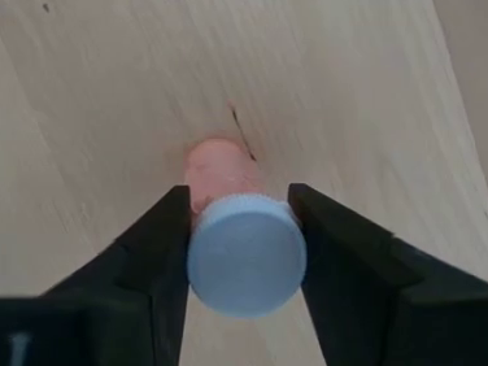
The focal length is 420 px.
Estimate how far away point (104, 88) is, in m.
0.147
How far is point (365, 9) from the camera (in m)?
0.139
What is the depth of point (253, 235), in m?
0.087
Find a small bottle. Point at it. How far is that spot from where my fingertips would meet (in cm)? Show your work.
Where the fingertips would meet: at (244, 200), depth ≈ 10.9 cm
Small bottle: at (248, 251), depth ≈ 8.7 cm
Ahead = object depth − fingertip depth = 8.7 − 10.9 = -2.2 cm
Right of the fingertips ≈ -0.1 cm
Down from the fingertips ≈ 0.7 cm
Distance = √(ahead² + right² + down²) = √((-2.2)² + (-0.1)² + 0.7²) = 2.3 cm
